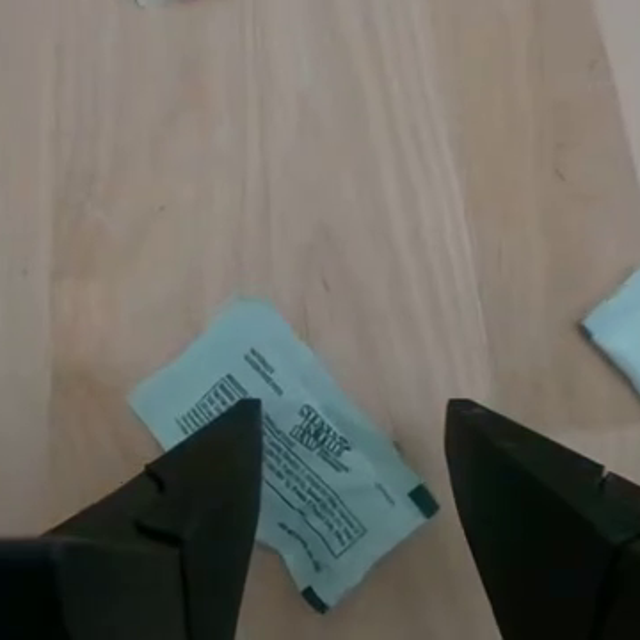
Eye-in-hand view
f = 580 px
Alignment to the packet at column 294, row 452, two components please: lateral and vertical. In inches, please. Leave out the unit. Positive means left and up. [0.4, -0.4]
